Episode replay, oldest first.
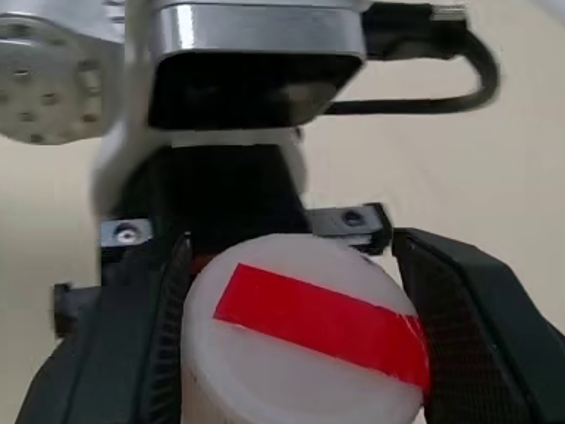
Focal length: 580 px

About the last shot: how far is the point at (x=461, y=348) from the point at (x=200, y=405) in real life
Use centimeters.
3.6
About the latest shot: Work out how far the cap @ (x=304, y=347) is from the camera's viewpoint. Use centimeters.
8.3
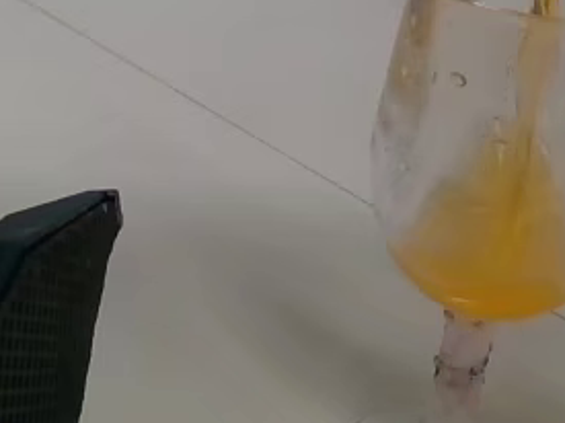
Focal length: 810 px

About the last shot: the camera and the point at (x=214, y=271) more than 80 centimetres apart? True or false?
false
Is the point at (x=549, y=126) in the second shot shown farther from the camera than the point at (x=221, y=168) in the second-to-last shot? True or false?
true
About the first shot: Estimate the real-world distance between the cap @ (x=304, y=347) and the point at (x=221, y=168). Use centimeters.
7.2
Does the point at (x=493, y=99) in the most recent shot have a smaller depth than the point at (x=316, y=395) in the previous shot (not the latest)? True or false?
false
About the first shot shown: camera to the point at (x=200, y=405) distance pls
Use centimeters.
8.1
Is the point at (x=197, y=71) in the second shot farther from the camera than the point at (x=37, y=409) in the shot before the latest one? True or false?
true
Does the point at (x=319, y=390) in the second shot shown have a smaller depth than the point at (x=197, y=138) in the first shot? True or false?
false
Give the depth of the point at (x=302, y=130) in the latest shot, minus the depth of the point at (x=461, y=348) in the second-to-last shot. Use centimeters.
39.3
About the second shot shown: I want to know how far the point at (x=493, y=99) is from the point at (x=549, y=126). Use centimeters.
1.4
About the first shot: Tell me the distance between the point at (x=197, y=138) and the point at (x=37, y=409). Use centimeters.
9.4
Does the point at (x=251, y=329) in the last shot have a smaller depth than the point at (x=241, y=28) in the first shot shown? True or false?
false
